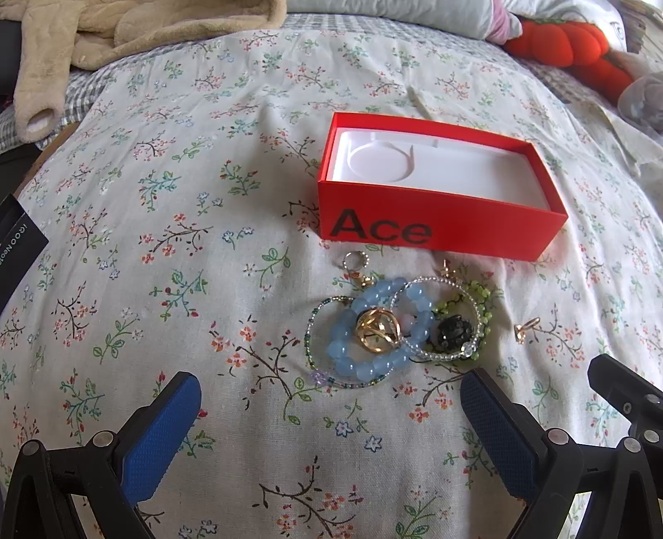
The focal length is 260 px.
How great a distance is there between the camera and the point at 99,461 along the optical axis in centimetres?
5.0

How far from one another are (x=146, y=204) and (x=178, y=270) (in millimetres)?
90

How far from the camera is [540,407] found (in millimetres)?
150

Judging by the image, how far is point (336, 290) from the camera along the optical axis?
205 mm

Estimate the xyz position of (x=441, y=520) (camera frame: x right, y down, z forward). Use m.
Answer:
(0.061, 0.135, 0.124)

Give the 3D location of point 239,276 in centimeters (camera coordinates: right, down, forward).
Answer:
(-6.4, -0.2, 20.6)

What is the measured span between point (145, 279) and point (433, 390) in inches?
8.36

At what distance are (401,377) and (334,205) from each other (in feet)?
0.383

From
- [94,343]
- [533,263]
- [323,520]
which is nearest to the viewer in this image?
[323,520]

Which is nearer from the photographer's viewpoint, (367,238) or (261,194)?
(367,238)

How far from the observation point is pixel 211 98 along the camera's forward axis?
1.149ft

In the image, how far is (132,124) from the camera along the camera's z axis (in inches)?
12.50

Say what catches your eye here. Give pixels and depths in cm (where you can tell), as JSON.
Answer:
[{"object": "small gold ring", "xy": [523, 329]}, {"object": "flowered bed", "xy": [174, 231], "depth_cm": 21.9}, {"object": "clear bead bracelet", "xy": [435, 353]}, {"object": "blue bead bracelet", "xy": [365, 365]}, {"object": "red box", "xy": [448, 224], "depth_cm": 19.5}, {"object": "beige robe", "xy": [124, 37]}]

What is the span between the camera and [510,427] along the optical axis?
6.9 cm

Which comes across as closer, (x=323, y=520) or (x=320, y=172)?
(x=323, y=520)

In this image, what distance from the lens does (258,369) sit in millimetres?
174

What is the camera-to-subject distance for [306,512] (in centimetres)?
12.9

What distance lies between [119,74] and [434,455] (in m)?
0.745
